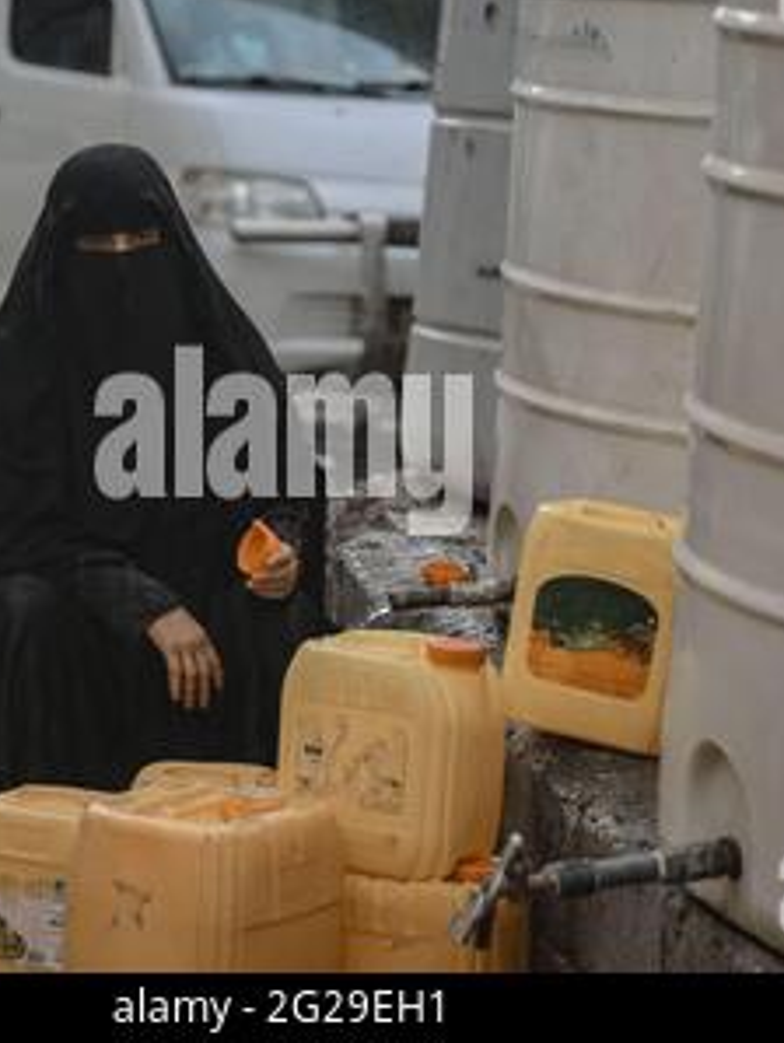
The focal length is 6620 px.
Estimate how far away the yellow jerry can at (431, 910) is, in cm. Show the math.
Endpoints: (341, 922), (528, 922)
Physical size ~ 28.5 cm
Size in the image = 528 - 341 = 187 px
Depth = focal length * physical size / size in the image = 6620 * 28.5 / 187 = 1008.9 cm
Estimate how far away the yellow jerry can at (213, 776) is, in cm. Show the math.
Endpoints: (137, 774), (276, 773)
Physical size ~ 22.6 cm
Size in the image = sqrt((276 - 137)**2 + (774 - 773)**2) = 139 px
Depth = focal length * physical size / size in the image = 6620 * 22.6 / 139 = 1076.3 cm
